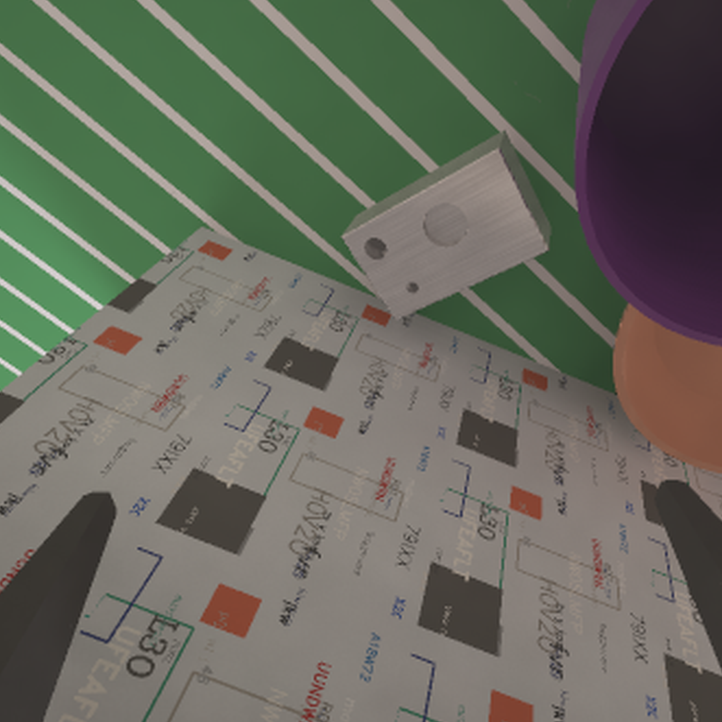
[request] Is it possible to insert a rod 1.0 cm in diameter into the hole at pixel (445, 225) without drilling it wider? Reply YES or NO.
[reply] YES
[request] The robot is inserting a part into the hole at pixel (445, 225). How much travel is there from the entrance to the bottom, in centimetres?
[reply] 0.4
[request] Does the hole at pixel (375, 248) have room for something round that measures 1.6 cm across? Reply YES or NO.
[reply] NO
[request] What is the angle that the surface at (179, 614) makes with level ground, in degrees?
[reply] 90
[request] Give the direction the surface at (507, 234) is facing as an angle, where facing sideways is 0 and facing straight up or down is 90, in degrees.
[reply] 90
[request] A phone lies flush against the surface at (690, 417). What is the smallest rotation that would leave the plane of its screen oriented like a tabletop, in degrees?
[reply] 56
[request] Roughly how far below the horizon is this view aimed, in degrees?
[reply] 53
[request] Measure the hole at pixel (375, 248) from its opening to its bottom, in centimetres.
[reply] 0.8
